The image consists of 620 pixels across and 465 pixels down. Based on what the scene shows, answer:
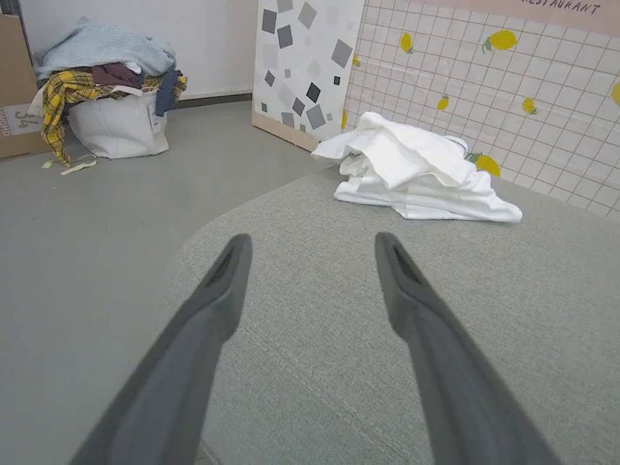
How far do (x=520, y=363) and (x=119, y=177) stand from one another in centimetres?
120.7

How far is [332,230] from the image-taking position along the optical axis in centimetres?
34.8

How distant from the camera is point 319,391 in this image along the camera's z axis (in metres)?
0.229

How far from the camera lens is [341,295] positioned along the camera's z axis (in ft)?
0.911

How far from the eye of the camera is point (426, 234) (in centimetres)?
35.2

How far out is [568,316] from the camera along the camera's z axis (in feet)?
0.897

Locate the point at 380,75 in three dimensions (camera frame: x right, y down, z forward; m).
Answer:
(0.249, -0.557, 1.099)

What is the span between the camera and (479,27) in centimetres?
86.9

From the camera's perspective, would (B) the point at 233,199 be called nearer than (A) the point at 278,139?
Yes

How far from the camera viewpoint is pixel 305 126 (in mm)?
1395

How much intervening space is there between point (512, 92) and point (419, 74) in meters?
0.284

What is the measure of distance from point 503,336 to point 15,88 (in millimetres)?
1428

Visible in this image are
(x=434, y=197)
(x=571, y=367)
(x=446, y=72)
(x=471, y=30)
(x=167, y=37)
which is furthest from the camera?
(x=167, y=37)

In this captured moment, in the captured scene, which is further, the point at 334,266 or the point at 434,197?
the point at 434,197

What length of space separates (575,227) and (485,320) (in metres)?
0.260

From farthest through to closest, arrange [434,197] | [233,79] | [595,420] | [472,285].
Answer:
[233,79] > [434,197] > [472,285] > [595,420]

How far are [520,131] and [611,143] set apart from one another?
213mm

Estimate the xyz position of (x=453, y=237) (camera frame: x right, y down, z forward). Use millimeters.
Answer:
(157, 6, 350)

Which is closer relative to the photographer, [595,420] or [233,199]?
[595,420]

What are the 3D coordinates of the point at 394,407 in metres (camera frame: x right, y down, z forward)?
(0.057, 0.118, 0.217)

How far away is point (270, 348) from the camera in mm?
251

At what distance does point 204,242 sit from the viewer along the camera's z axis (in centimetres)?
34.6

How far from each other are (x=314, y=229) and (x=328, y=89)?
106.7cm
